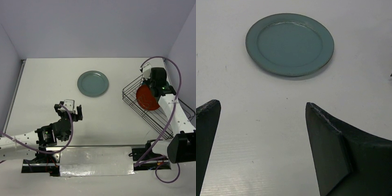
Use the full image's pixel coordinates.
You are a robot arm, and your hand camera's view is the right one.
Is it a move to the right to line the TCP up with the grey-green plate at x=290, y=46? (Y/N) Y
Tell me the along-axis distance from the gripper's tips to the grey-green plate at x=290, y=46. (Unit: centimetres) 28.7
